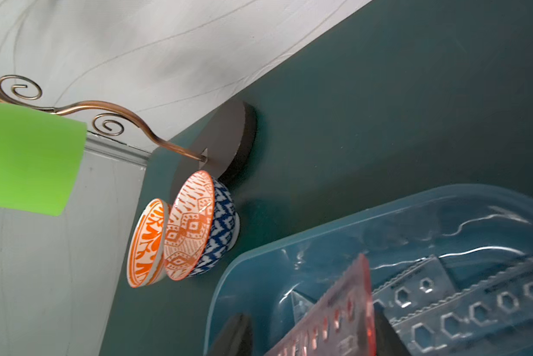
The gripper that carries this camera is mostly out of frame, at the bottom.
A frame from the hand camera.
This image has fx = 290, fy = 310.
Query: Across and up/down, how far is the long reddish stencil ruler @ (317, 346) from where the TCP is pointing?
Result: Go 4 millimetres right and 19 millimetres down.
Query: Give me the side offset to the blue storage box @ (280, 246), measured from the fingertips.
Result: Close to 16 millimetres left.
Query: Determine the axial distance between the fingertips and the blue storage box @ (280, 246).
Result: About 107 millimetres.
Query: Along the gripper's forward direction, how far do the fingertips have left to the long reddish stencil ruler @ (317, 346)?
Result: Around 10 millimetres to go.
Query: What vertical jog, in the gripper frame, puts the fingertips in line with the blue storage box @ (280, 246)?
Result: It's 55 millimetres down.
